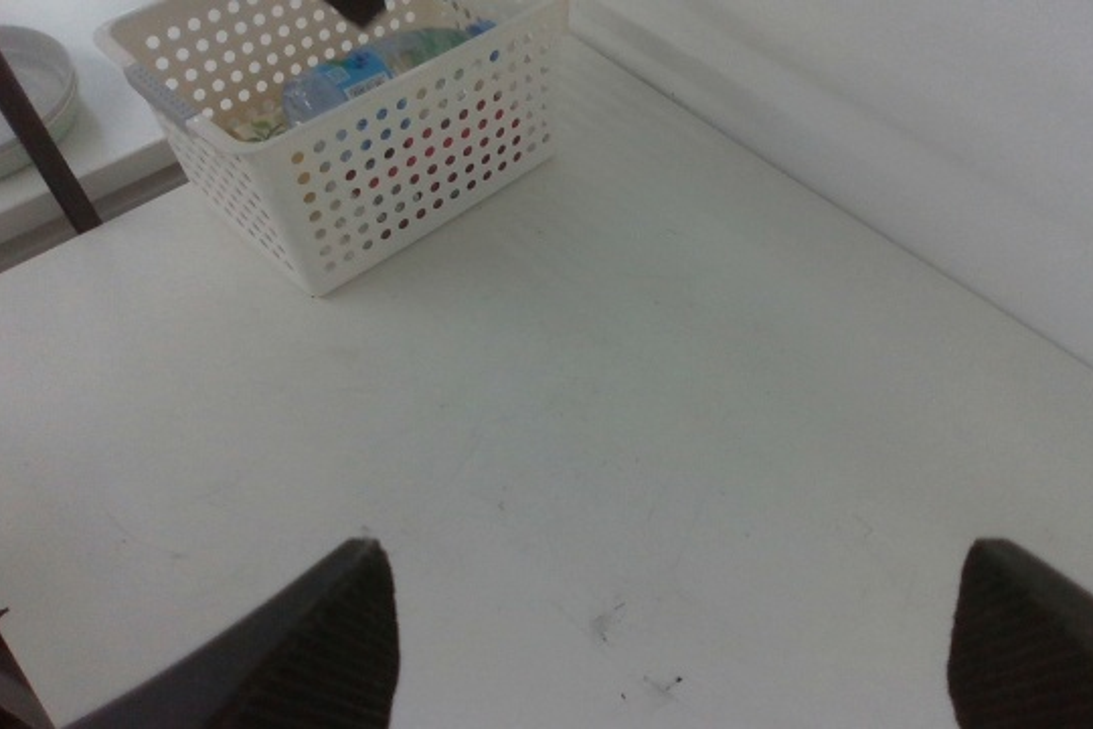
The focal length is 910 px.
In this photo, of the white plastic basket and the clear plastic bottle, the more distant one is the clear plastic bottle.
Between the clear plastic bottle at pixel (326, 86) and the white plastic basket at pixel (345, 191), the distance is 14 cm.
